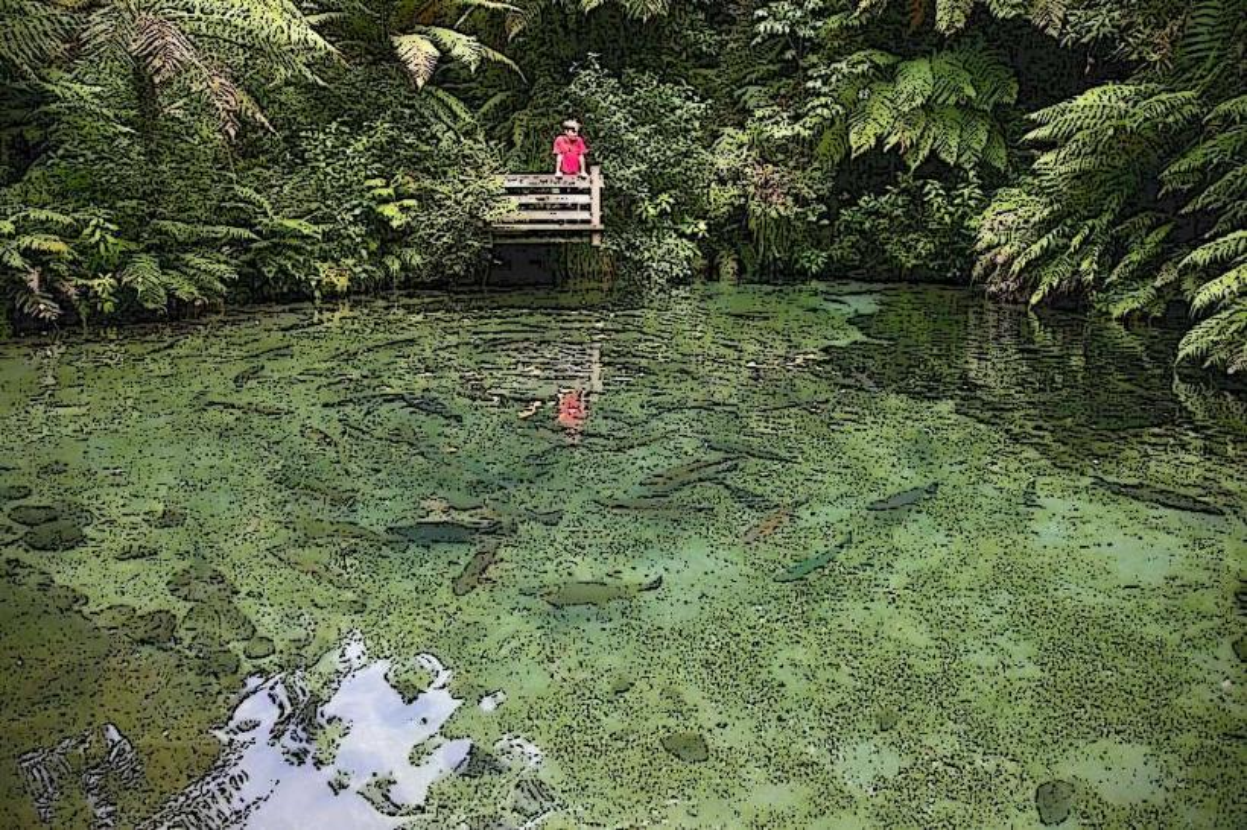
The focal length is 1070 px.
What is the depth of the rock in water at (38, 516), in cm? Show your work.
Endpoints: (9, 516), (60, 516)
Real size ~ 15.9 cm
Apparent size = 60 - 9 = 51 px
Distance = focal length * real size / apparent size = 1070 * 15.9 / 51 = 333.6 cm
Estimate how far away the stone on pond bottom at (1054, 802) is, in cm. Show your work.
Endpoints: (1054, 779), (1054, 826)
Real size ~ 8.4 cm
Apparent size = 826 - 779 = 47 px
Distance = focal length * real size / apparent size = 1070 * 8.4 / 47 = 191.2 cm
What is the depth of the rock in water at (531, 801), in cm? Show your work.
Endpoints: (533, 775), (533, 825)
Real size ~ 9.0 cm
Apparent size = 825 - 775 = 50 px
Distance = focal length * real size / apparent size = 1070 * 9.0 / 50 = 192.6 cm
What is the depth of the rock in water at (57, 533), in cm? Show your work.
Endpoints: (24, 542), (82, 529)
Real size ~ 17.5 cm
Apparent size = sqrt((82 - 24)**2 + (542 - 529)**2) = 59 px
Distance = focal length * real size / apparent size = 1070 * 17.5 / 59 = 317.4 cm
